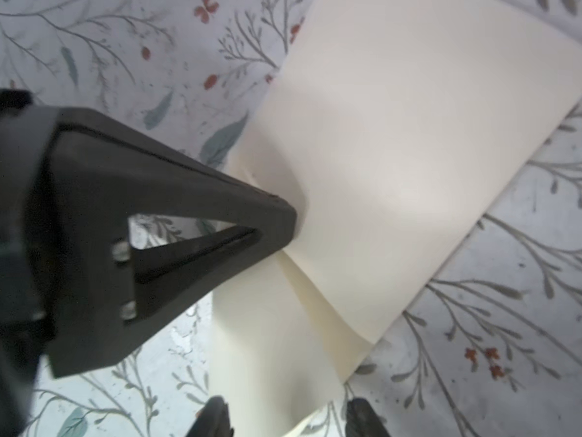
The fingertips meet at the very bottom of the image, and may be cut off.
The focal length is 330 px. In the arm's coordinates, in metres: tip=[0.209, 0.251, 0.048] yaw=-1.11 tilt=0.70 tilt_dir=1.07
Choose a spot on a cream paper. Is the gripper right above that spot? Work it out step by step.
Cream paper: at (423, 87)
Spot straight below the gripper: (327, 376)
Gap right in the picture ≈ 0.038 m
Gap up in the picture ≈ 0.102 m
Picture right, in the arm's axes = (cos(yaw), sin(yaw)) = (cos(-1.11), sin(-1.11)) = (0.445, -0.896)
Picture up, in the arm's axes = (-sin(yaw), cos(yaw)) = (0.896, 0.445)
Move = gap right * picture right + gap up * picture up = 0.038 * (0.445, -0.896) + 0.102 * (0.896, 0.445) = (0.108, 0.011) m
Target = tip + move = (0.209, 0.251) + (0.108, 0.011) = (0.317, 0.262) m
Length of the move = sqrt(0.108^2 + 0.011^2) = 0.109 m
Lined up (within 0.02 m)? 0.109 >= 0.02, so no
